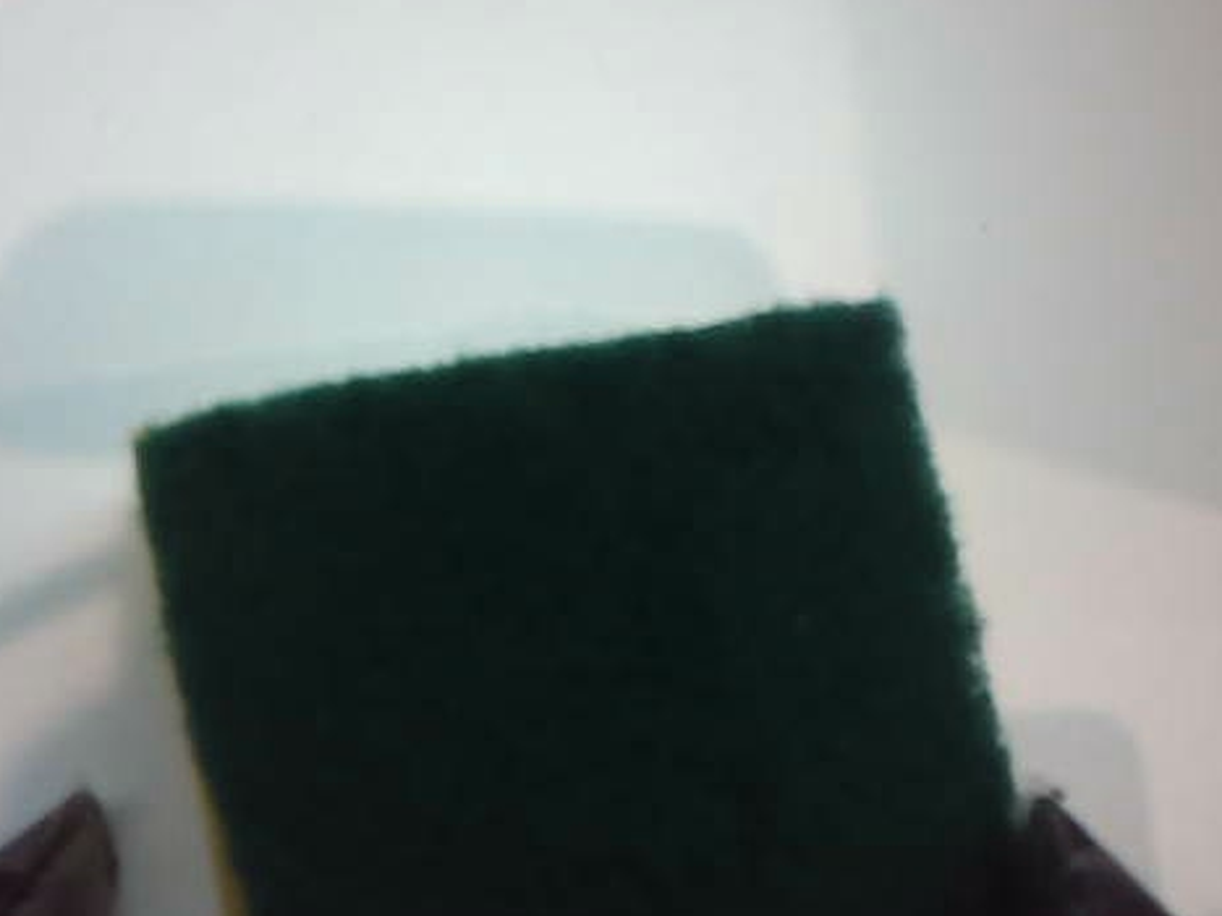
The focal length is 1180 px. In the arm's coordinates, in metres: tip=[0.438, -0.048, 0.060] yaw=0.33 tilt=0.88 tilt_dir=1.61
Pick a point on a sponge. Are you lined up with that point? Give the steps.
Sponge: pixel (576, 652)
Going straight down, the gripper lands at: (557, 842)
Gap right in the picture ≈ 0.000 m
Gap up in the picture ≈ 0.015 m
Picture right, in the arm's axes = (cos(yaw), sin(yaw)) = (cos(0.33), sin(0.33)) = (0.946, 0.324)
Picture up, in the arm's axes = (-sin(yaw), cos(yaw)) = (-0.324, 0.946)
Move = gap right · picture right + gap up · picture up = 0.000 · (0.946, 0.324) + 0.015 · (-0.324, 0.946) = (-0.005, 0.014) m
Goal = tip + move = (0.438, -0.048) + (-0.005, 0.014) = (0.433, -0.034) m
Distance to move = √((-0.005)² + 0.014²) = 0.015 m
Lined up (within 0.02 m)? 0.015 < 0.02, so yes
